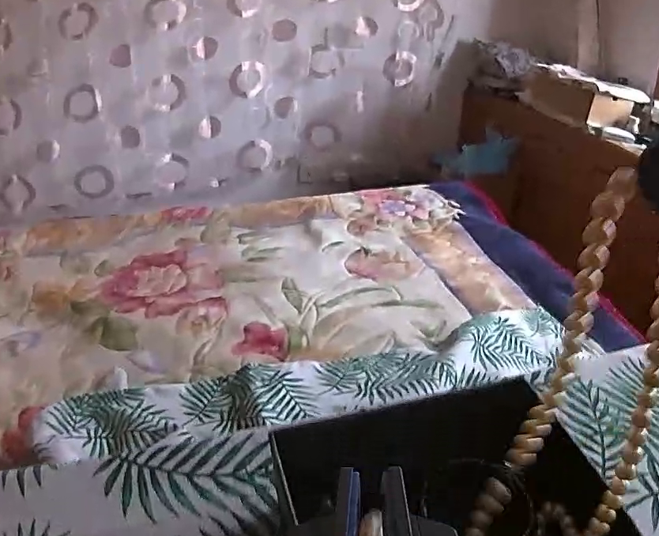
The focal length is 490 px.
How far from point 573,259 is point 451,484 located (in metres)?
1.61

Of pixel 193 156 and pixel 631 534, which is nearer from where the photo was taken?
pixel 631 534

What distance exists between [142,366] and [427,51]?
1.77 meters

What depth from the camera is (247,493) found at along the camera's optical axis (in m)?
0.23

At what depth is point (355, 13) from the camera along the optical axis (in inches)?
69.77

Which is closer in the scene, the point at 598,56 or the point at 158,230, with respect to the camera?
the point at 158,230

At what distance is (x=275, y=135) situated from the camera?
1.94m

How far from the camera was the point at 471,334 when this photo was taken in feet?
2.44

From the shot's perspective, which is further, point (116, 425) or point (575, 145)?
point (575, 145)

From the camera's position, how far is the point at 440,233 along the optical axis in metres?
1.19

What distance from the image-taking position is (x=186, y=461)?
0.24 metres

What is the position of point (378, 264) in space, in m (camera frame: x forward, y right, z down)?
(1.040, 0.103, -0.008)

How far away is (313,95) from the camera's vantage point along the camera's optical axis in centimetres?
190.1

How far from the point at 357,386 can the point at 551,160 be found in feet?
4.50

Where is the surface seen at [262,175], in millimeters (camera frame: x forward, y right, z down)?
(1998, -278, -388)

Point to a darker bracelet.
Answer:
(511, 528)

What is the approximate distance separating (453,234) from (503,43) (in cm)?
133.6

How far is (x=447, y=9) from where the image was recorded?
6.103 ft
